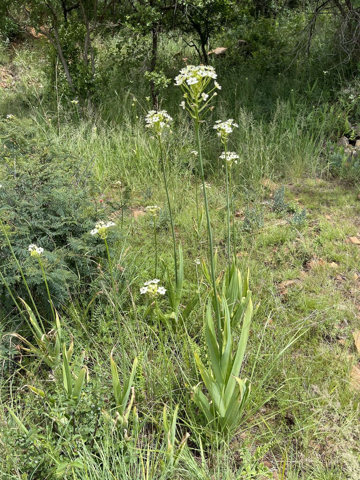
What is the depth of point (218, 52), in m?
6.984
